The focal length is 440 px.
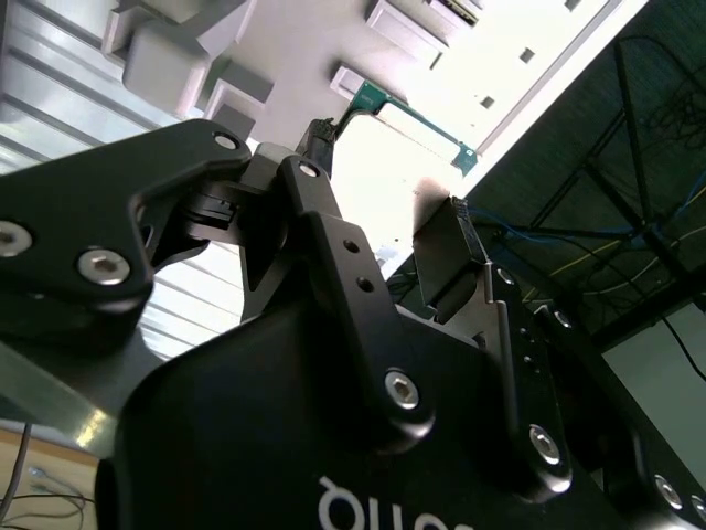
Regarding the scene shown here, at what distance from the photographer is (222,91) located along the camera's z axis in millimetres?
283

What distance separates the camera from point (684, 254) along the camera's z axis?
1443 mm

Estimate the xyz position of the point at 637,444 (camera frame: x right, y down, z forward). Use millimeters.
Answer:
(63, 40, 95)

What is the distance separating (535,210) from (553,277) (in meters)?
0.283

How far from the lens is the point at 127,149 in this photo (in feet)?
0.278

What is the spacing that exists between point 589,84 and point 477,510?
1295 mm

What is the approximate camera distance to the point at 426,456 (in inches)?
2.79

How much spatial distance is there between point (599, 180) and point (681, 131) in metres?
0.273

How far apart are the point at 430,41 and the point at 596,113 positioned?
1.083m

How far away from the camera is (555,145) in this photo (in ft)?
3.978

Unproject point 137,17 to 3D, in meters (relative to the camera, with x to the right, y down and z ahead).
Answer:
(-0.136, -0.157, 0.275)

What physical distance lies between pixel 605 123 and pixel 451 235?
126.7cm

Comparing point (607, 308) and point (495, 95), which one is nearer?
point (495, 95)

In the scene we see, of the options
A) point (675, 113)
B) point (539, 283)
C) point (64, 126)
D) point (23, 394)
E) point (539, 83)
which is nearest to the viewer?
point (23, 394)

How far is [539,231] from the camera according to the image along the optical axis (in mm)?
1276

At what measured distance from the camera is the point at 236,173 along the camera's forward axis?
10.6 cm

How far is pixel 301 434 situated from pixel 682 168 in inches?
61.31

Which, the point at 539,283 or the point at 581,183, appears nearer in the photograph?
the point at 581,183

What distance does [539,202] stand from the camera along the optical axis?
52.39 inches

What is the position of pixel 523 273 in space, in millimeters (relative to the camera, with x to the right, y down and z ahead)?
(582, 33, 1471)

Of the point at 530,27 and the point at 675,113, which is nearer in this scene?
the point at 530,27

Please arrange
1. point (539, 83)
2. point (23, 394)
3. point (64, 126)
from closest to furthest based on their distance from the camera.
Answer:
point (23, 394), point (539, 83), point (64, 126)

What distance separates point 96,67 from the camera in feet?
1.038
